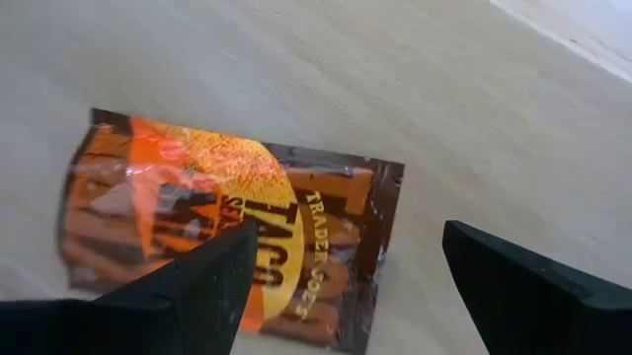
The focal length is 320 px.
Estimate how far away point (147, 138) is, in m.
0.122
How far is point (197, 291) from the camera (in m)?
0.065
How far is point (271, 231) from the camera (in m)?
0.122
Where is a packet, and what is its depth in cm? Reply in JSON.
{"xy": [168, 181], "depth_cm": 12.0}
